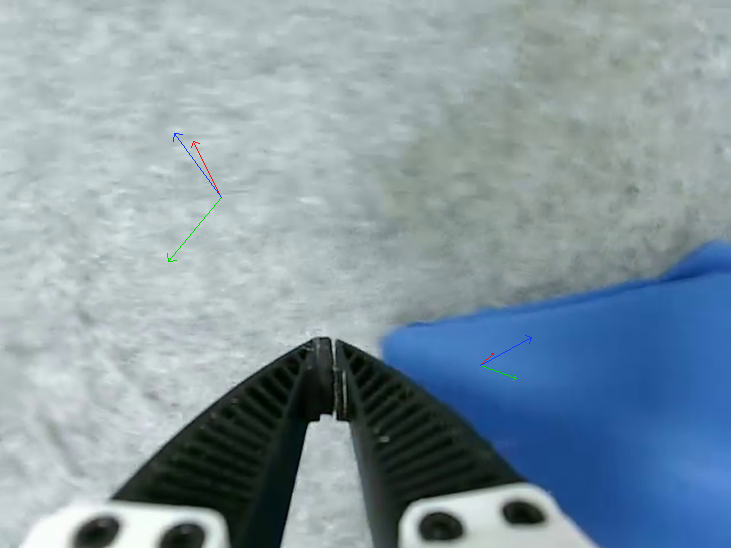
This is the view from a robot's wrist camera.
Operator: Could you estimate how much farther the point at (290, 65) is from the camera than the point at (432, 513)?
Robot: 7.8 cm
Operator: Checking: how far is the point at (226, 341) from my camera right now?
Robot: 16.9 cm
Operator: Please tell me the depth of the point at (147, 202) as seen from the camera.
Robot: 16.0 cm
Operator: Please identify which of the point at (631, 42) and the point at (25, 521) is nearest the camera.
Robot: the point at (631, 42)
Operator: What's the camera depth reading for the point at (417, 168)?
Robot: 15.3 cm
